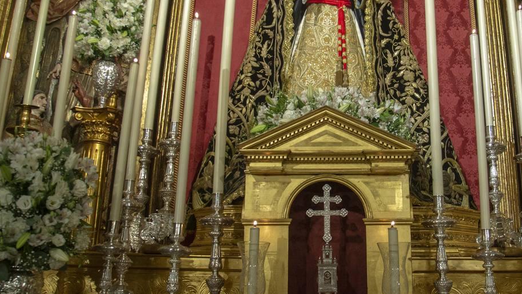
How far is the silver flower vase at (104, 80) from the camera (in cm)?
442.2
